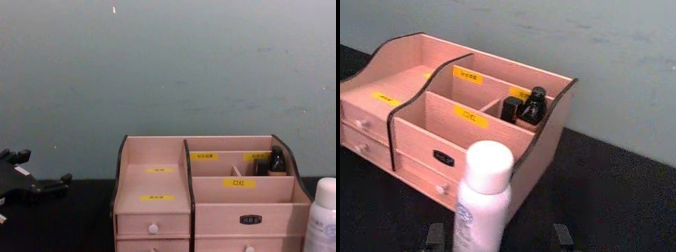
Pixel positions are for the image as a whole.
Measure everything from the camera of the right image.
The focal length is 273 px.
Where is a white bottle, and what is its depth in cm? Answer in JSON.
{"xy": [481, 214], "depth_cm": 20.5}
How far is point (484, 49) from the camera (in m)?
0.553
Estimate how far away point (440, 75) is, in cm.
37.3
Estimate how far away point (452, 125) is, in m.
0.358
